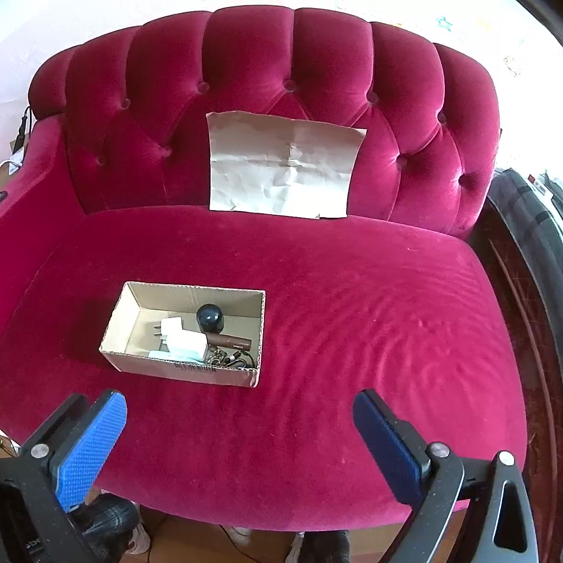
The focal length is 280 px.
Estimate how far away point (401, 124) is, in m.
0.405
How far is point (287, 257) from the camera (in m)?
0.491
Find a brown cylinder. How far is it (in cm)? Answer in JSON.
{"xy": [231, 344], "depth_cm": 38.7}
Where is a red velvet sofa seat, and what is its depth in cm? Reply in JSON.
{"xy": [381, 314], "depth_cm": 41.3}
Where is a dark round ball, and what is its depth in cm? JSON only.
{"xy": [209, 315], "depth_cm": 38.3}
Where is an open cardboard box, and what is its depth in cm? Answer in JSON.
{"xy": [125, 310], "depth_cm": 39.7}
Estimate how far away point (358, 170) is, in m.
0.495
